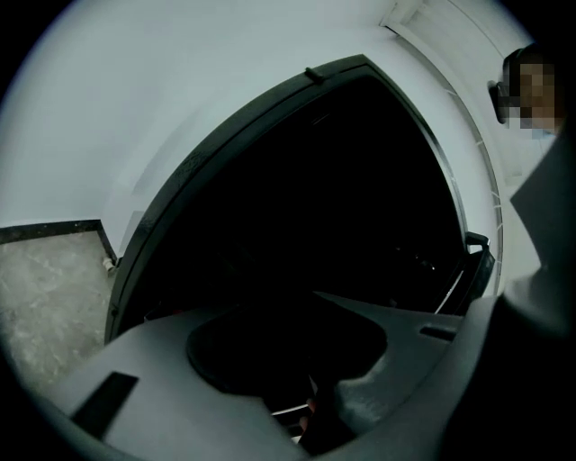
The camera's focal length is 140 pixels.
**Question:** the depth at pixel <182, 168>?
A: 51 mm B: 91 mm C: 162 mm
**Answer:** B

**Question:** the depth at pixel <193, 122>?
A: 405 mm B: 598 mm
**Answer:** A

**Question:** the depth at pixel <216, 139>?
A: 92 mm B: 49 mm
**Answer:** A

